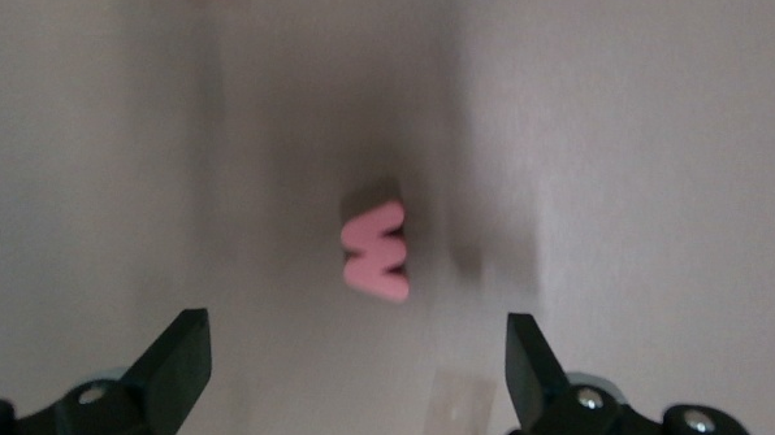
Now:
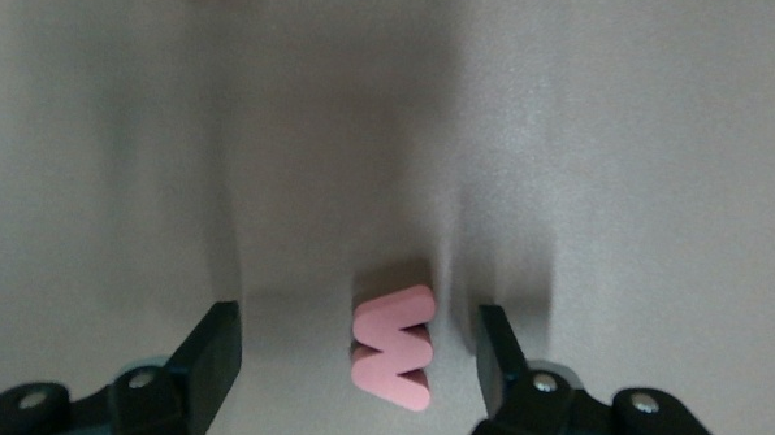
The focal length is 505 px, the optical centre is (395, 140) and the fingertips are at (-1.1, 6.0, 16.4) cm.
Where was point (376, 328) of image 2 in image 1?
[360, 237]
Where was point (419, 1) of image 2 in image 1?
out of view
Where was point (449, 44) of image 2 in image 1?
[392, 11]
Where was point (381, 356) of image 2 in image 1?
[366, 260]
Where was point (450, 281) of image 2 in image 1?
[425, 203]
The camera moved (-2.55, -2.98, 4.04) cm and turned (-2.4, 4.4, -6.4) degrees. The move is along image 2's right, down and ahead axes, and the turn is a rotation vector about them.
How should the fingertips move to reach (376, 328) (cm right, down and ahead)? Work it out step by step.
Same point in image 1: (360, 237)
Lens distortion: small
With the camera's turn undone = (360, 237) rotated by (2.4, -4.4, 6.4) degrees = (312, 209)
Parallax in y = 209 - 328 = -119 px
Pixels from centre = 209 - 140 = 69 px
Depth = (focal length * move down - pixels from centre * move ahead) / parallax = (505 * (-2.98) - 69 * 4.04) / (-119) = (-1504.9 - 278.76) / (-119) = -1783.66 / (-119) = 15.0 cm
Right of the camera = (x - centre x) * depth / focal length = (376 - 395) * 15.0 / 505 = -0.6 cm
Down from the camera = (y - centre y) * depth / focal length = (328 - 140) * 15.0 / 505 = 5.6 cm
Offset = (right, down, depth) - fingertips = (-0.6, 5.6, 15.0) - (-1.1, 6.0, 16.4) = (0.5, -0.4, -1.4) cm
Between the fingers? yes
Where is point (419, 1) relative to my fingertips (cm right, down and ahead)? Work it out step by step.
Same point in image 1: out of view, so can't triangulate
Depth: about 14.7 cm
Right of the camera = (x - centre x) * depth / focal length = (419 - 395) * 14.7 / 505 = 0.7 cm
Down from the camera = (y - centre y) * depth / focal length = (1 - 140) * 14.7 / 505 = -4.0 cm
Offset = (right, down, depth) - fingertips = (0.7, -4.0, 14.7) - (-1.1, 6.0, 16.4) = (1.8, -10.0, -1.7) cm
Between the fingers? no
